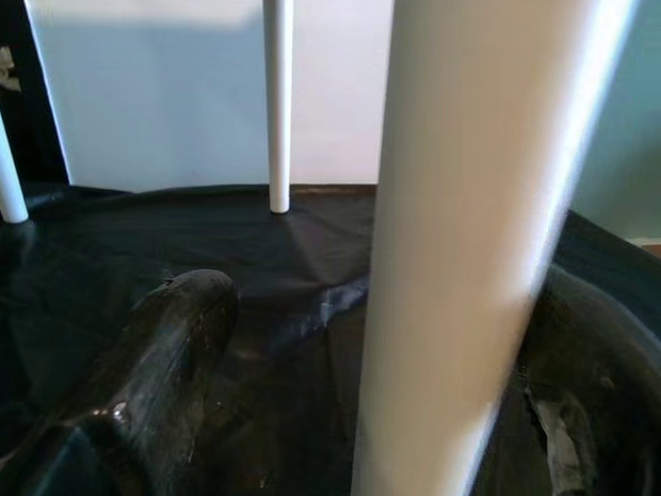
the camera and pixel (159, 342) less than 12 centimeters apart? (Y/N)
Y
